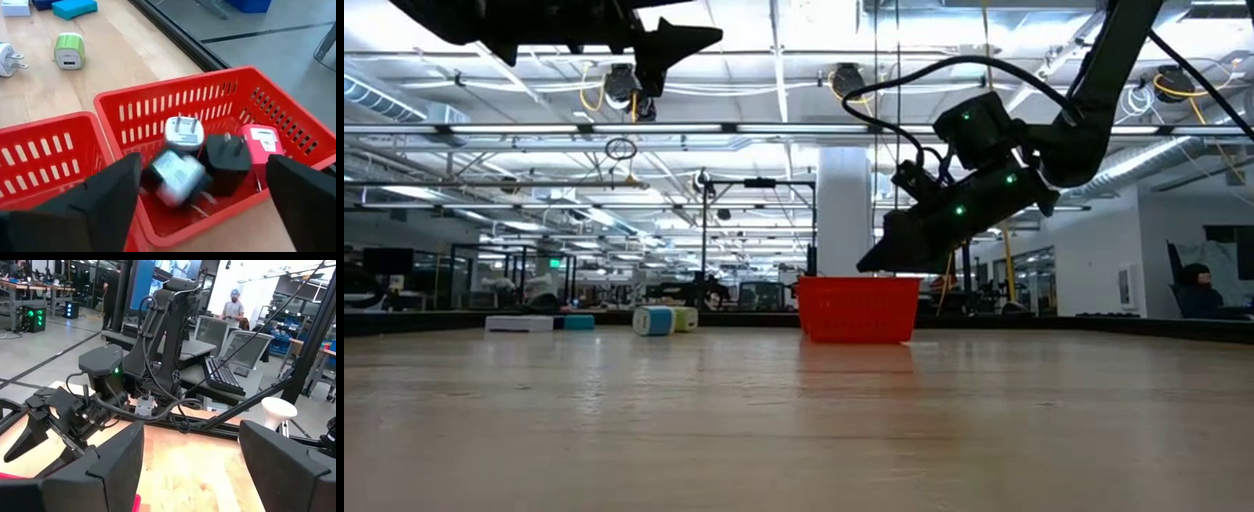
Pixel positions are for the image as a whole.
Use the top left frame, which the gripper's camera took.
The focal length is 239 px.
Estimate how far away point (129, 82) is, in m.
0.273
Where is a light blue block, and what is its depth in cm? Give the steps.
Pixel: (76, 6)
Edge pixels: (53, 12), (96, 1)
Apparent size = √((96 - 53)² + (12 - 1)²) = 44 px
Real size ≈ 6.8 cm
Distance = focal length · real size / apparent size = 239 · 6.8 / 44 = 36.9 cm
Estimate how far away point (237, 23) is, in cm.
256.0
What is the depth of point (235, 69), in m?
0.217
